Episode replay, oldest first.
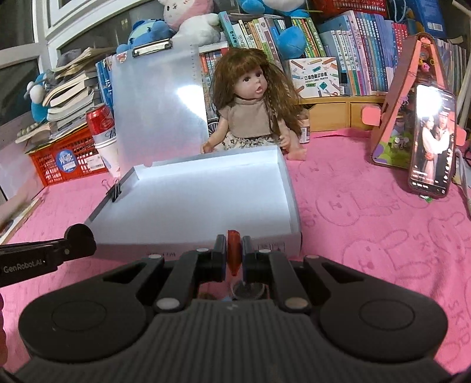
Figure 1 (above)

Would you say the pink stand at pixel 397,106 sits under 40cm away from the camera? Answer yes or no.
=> Yes
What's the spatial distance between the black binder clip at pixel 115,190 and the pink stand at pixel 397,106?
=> About 50.6cm
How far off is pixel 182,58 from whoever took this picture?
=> About 43.2cm
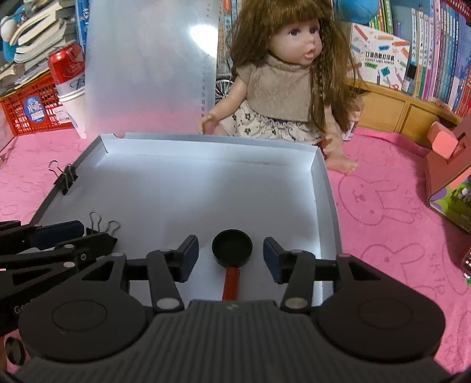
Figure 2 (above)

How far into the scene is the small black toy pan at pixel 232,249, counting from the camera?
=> About 18.0cm
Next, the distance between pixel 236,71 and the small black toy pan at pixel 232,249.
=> About 22.7cm
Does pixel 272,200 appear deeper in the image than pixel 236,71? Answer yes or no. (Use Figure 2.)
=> No
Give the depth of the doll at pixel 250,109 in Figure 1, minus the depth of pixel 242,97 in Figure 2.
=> 12.5cm
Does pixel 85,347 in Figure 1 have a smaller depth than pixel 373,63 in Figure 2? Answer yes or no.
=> Yes
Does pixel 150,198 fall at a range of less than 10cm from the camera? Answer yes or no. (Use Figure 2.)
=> No
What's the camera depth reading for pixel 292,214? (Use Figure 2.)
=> About 21.2cm
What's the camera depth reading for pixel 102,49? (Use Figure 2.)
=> About 25.6cm
